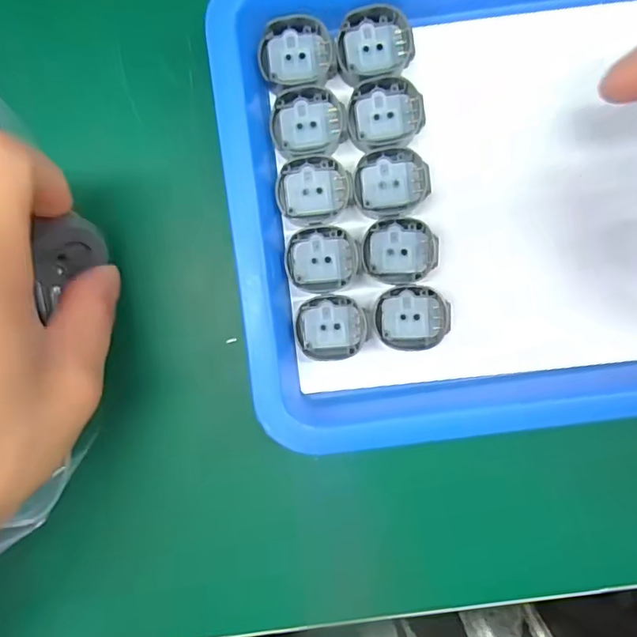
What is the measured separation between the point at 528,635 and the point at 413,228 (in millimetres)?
186

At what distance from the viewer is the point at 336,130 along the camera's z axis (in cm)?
20.7

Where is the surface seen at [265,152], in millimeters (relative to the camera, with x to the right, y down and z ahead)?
(-21, -64, 209)

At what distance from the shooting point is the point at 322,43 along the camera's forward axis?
0.673 feet

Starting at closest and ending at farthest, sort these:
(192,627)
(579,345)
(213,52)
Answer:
(213,52) < (579,345) < (192,627)

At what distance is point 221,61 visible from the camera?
7.57 inches

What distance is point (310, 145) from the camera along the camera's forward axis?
208 mm

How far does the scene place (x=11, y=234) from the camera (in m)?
0.149

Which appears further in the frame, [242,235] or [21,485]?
[242,235]

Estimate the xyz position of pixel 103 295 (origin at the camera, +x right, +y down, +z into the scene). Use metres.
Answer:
(-0.077, -0.008, 0.195)

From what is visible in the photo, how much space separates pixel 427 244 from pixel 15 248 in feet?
0.451

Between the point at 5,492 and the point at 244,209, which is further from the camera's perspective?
the point at 244,209

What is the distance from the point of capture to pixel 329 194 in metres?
0.208

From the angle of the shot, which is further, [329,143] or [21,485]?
[329,143]

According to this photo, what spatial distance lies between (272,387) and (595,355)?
0.437 feet

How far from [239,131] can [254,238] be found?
0.038m

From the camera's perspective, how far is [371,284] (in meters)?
0.210

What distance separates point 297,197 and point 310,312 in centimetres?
4.4

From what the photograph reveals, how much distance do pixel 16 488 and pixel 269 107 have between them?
155 mm

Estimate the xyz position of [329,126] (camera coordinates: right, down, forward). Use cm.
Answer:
(0.4, -7.3, 20.8)

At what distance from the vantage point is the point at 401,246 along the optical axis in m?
0.208

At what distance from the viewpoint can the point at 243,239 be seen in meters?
0.195

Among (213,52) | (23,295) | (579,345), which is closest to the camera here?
(23,295)
